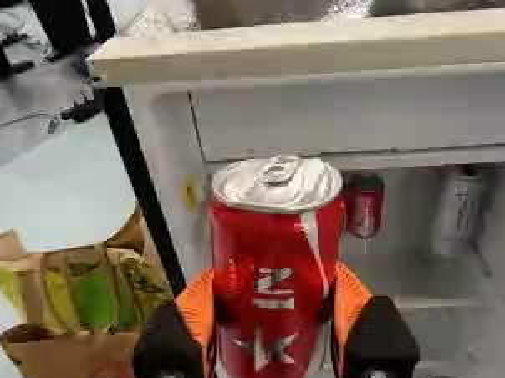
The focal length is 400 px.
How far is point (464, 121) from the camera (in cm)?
39.3
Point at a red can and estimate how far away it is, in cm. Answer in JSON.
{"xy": [275, 208], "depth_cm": 16.0}
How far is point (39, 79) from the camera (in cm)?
270.5
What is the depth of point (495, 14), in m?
0.285
